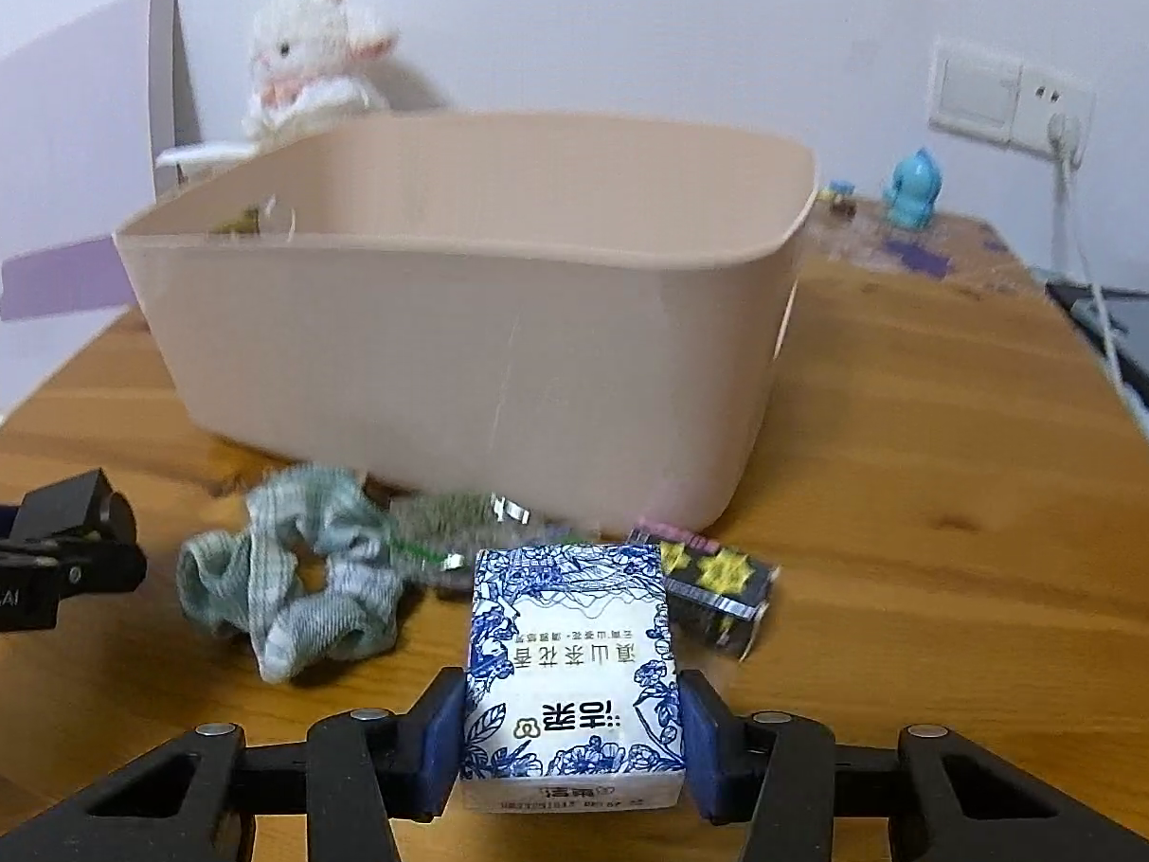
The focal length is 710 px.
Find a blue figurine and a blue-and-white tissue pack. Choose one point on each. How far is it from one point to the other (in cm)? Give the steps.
Blue figurine: pixel (911, 194), depth ≈ 52.2 cm
Blue-and-white tissue pack: pixel (569, 647), depth ≈ 14.0 cm
Gap across the image ≈ 43.2 cm
Depth gap = 52.2 - 14.0 = 38.2 cm
Straight-line distance = √(gap across the image² + depth gap²) = √(43.2² + 38.2²) = 57.7 cm
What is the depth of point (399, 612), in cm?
24.9
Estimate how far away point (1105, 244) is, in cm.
55.4
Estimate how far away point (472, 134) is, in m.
0.362
